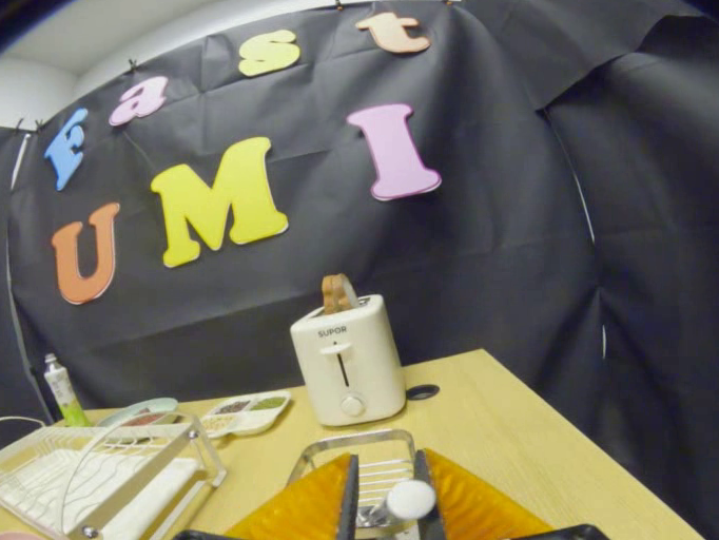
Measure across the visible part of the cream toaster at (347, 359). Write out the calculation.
Real size ≈ 12.3 cm
Edge pixels: (302, 372), (395, 346)
Apparent size = √((395 - 302)² + (372 - 346)²) = 97 px
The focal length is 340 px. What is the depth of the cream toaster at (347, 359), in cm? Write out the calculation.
Distance = focal length × real size / apparent size = 340 × 12.3 / 97 = 43.1 cm
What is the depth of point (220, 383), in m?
0.771
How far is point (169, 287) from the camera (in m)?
0.741
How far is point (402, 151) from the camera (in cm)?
72.4
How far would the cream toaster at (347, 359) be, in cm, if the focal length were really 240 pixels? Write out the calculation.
Distance = focal length × real size / apparent size = 240 × 12.3 / 97 = 30.4 cm
